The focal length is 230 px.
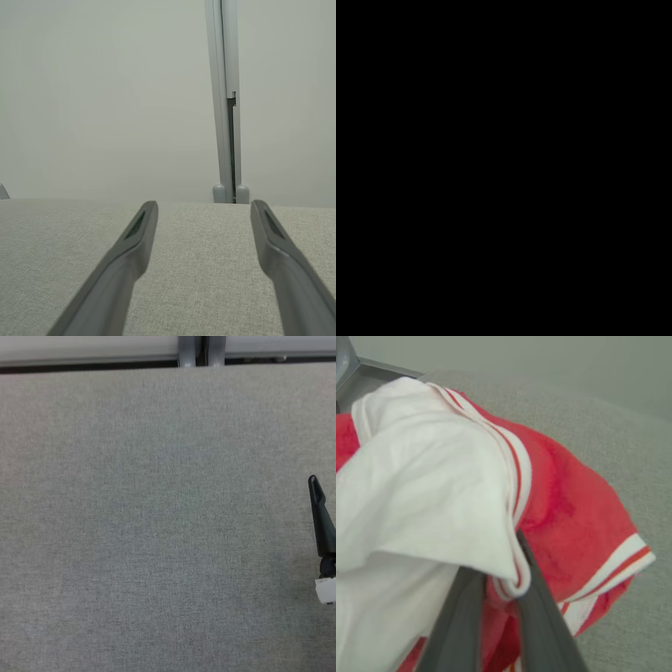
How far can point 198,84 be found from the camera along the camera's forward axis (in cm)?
58.7

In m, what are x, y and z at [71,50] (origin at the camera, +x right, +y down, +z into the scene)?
(-0.263, -0.325, 0.670)

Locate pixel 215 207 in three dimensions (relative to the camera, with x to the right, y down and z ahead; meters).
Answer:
(0.078, 0.063, 0.367)

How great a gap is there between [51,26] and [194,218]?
2.176ft

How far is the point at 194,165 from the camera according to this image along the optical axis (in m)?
0.69

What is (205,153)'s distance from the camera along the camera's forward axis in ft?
2.17

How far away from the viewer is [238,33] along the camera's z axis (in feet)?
1.65

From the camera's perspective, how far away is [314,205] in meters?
0.60

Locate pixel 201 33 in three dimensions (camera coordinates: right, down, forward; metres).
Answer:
(0.078, -0.315, 0.533)

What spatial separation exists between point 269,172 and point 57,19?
0.70 metres

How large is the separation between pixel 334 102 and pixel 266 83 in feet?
0.53

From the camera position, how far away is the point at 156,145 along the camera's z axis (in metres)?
0.71

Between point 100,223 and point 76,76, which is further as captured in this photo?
point 76,76

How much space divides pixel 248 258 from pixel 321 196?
483mm

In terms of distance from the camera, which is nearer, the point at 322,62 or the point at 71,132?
the point at 322,62

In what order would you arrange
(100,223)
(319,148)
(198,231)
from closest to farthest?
(198,231) → (100,223) → (319,148)

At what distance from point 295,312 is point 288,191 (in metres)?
0.64

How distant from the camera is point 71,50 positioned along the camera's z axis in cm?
67.1

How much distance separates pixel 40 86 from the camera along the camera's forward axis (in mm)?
761

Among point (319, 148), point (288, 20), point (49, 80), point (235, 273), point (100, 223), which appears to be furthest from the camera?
point (49, 80)

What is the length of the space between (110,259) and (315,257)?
235 millimetres

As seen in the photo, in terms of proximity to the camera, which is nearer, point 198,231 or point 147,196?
point 198,231

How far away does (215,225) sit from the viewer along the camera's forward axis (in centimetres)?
31.0
